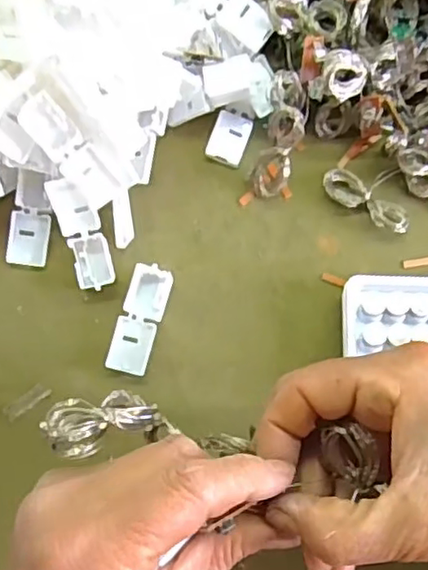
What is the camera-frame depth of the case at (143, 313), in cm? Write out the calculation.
Edge pixels: (157, 264), (122, 373)
Actual size across the view ≈ 5.8 cm
Size in the image = sqrt((157 - 122)^2 + (373 - 264)^2) = 114 px
Focal length ≈ 630 px
Depth = focal length * actual size / size in the image = 630 * 5.8 / 114 = 32.1 cm
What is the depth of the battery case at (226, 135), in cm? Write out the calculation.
Edge pixels: (239, 112), (219, 163)
Actual size across the view ≈ 3.0 cm
Size in the image = sqrt((239 - 219)^2 + (163 - 112)^2) = 55 px
Depth = focal length * actual size / size in the image = 630 * 3.0 / 55 = 34.4 cm
